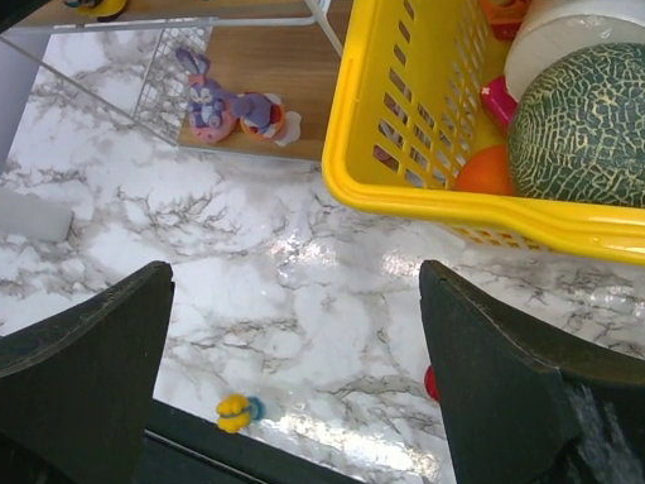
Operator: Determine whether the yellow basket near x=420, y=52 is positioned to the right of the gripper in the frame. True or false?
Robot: True.
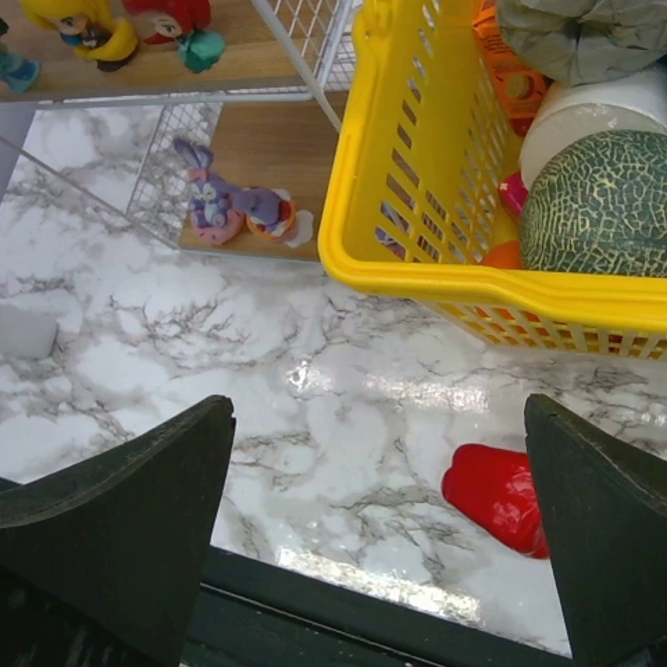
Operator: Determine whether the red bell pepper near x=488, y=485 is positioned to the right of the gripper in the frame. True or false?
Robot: True.
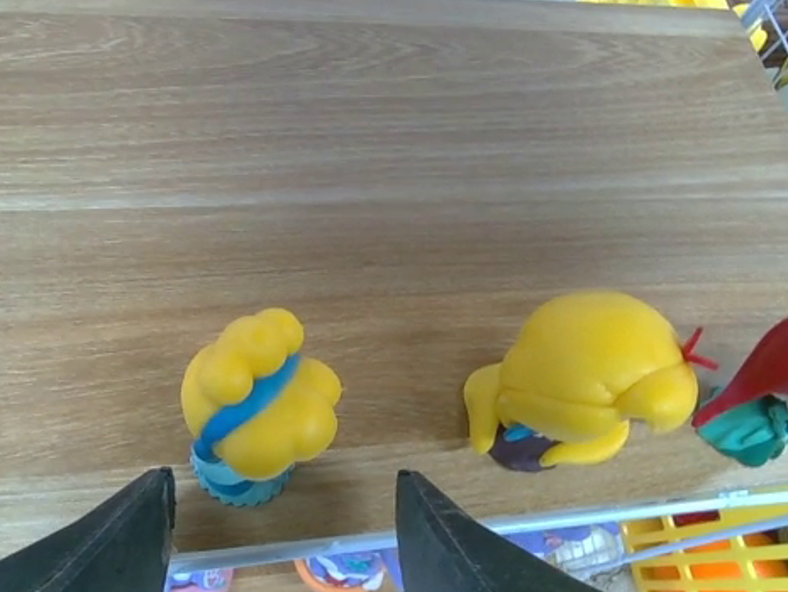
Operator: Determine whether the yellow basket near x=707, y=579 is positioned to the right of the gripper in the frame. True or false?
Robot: True.
